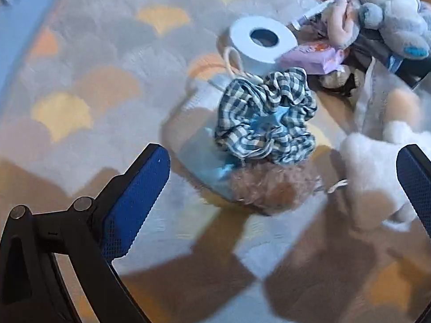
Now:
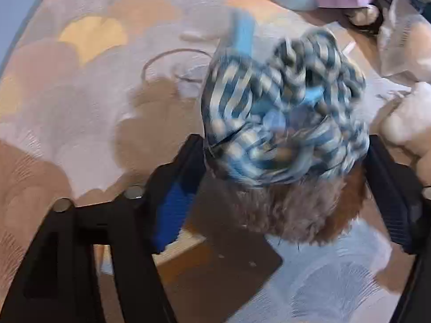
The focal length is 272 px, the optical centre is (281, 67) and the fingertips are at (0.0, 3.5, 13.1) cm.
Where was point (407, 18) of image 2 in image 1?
[380, 79]
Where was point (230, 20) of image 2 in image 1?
[190, 95]
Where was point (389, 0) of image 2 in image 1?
[367, 54]
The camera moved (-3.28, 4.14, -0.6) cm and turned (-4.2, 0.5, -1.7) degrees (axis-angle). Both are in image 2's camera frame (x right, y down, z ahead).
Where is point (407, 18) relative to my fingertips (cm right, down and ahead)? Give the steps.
Same point in image 1: (380, 79)
Lens distortion: too large to triangulate
Depth by eye ≈ 22.2 cm
Right of the camera ≈ 11.3 cm
Down from the camera ≈ -4.4 cm
Offset = (right, down, depth) − fingertips = (11.3, -4.4, 22.2) − (0.0, 3.5, 13.1) = (11.3, -7.9, 9.1) cm
Is that point where the fingertips would close? no
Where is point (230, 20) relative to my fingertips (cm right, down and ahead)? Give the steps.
Same point in image 1: (190, 95)
Lens distortion: small
Without the rotation = (190, 95) rotated by (4.2, -0.5, 1.7) degrees = (187, 72)
Shift in y = 72 − 20 = 52 px
Pixels from centre = 72 − 67 = 5 px
Depth = (focal length × move down − pixels from centre × move ahead) ÷ shift = (272 × 4.14 − 5 × (-0.6)) ÷ 52 = (1126.08 − (-3)) ÷ 52 = 1129.08 ÷ 52 = 21.7 cm
Right of the camera = (x − centre x) × depth ÷ focal length = (230 − 281) × 21.7 ÷ 272 = -4.1 cm
Down from the camera = (y − centre y) × depth ÷ focal length = (20 − 67) × 21.7 ÷ 272 = -3.7 cm
Offset = (right, down, depth) − fingertips = (-4.1, -3.7, 21.7) − (0.0, 3.5, 13.1) = (-4.1, -7.2, 8.6) cm
Is that point where the fingertips would close? no
